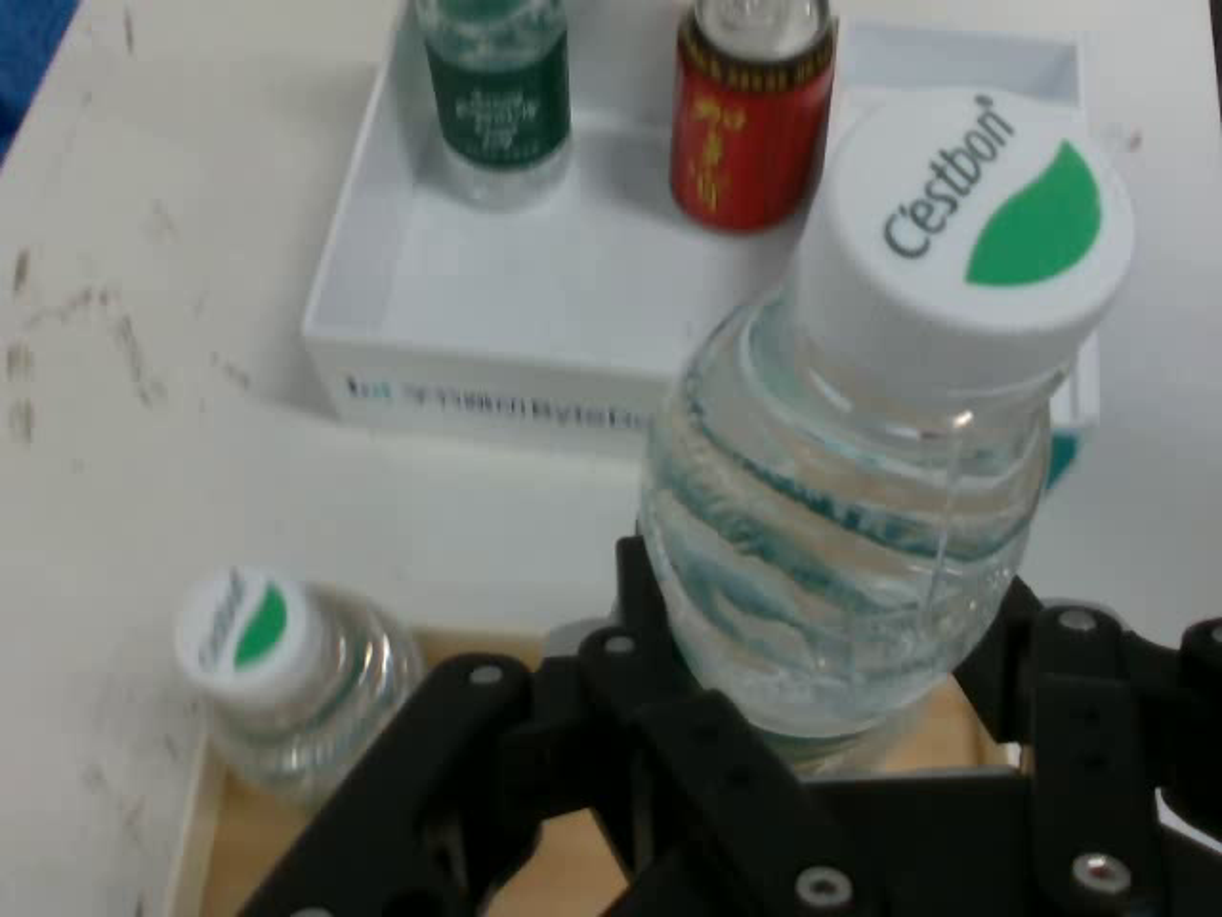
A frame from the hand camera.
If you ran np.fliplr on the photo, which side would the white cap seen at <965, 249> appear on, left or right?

Left

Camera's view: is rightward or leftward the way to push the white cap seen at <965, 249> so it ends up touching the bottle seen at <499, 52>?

Leftward

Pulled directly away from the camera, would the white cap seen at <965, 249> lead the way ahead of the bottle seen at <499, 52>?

No

